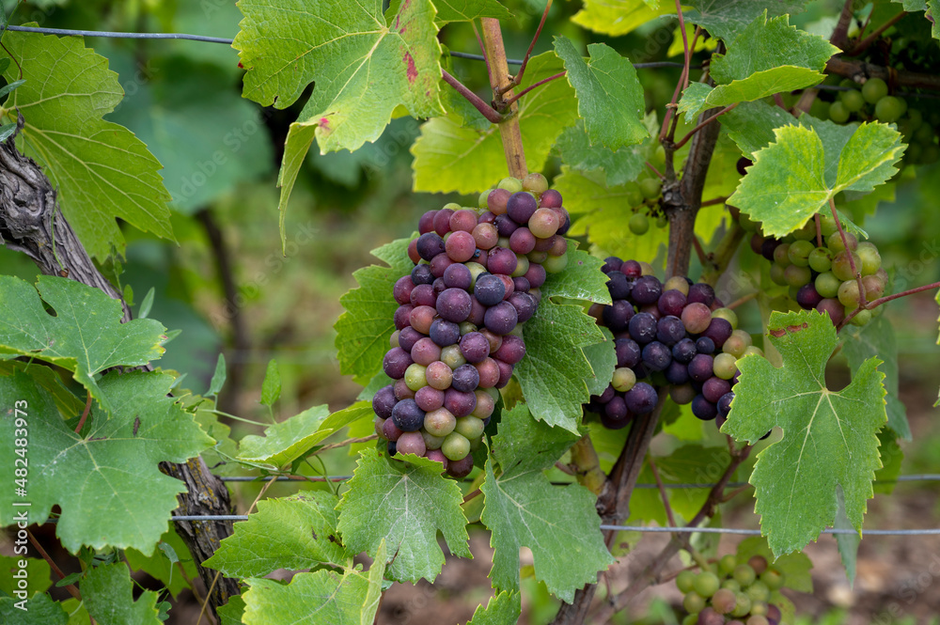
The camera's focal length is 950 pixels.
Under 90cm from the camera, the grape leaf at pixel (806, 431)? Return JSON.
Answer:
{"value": true}
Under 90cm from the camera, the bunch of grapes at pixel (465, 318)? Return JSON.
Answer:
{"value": true}
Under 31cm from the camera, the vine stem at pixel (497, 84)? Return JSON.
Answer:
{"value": false}
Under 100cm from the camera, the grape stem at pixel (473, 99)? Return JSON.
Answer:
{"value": true}
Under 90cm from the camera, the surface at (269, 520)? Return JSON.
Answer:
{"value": true}
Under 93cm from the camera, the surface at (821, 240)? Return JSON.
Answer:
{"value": true}
